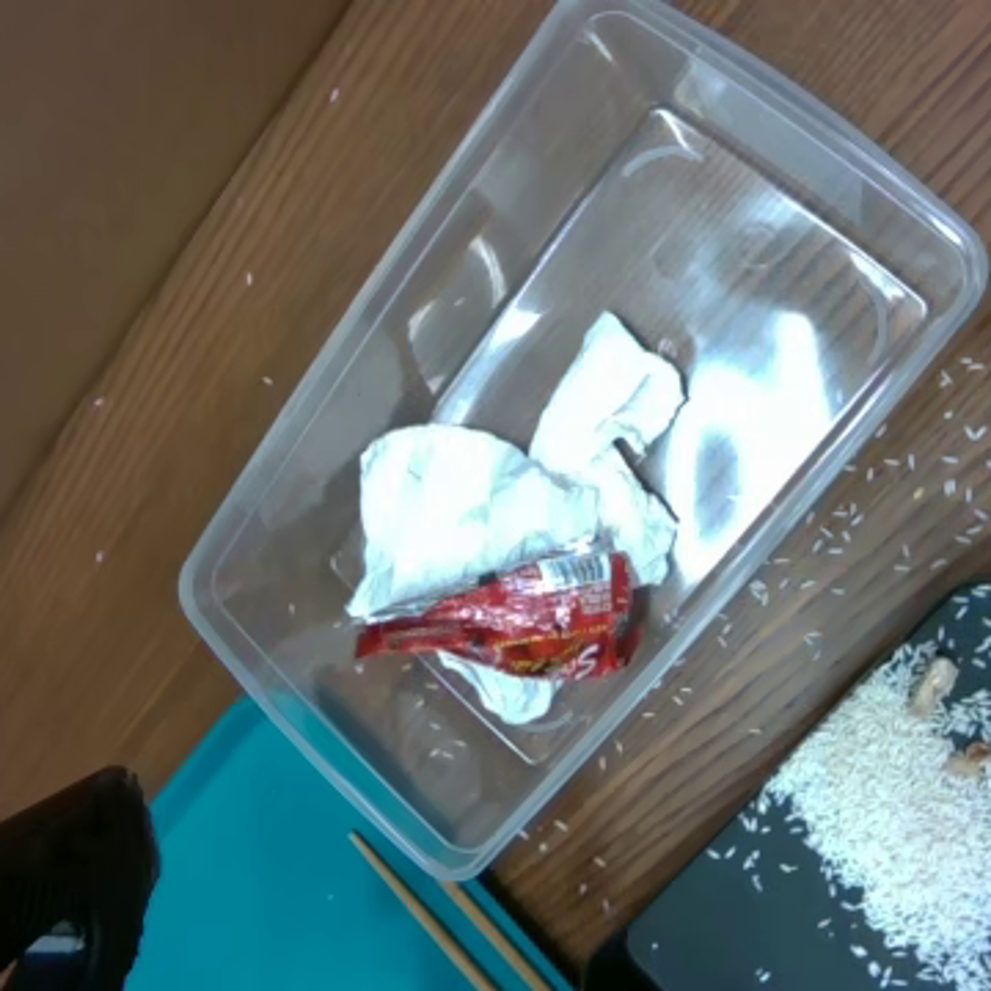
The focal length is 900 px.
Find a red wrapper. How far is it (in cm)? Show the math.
Location: (538, 620)
Opposite edges: (407, 607), (625, 617)
Size in the image = √((625 - 407)² + (617 - 607)²) = 218 px
Real size ≈ 10.4 cm
Depth = focal length · real size / size in the image = 900 · 10.4 / 218 = 42.9 cm
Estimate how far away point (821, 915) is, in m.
0.405
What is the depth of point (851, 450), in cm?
36.3
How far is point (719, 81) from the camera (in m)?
0.333
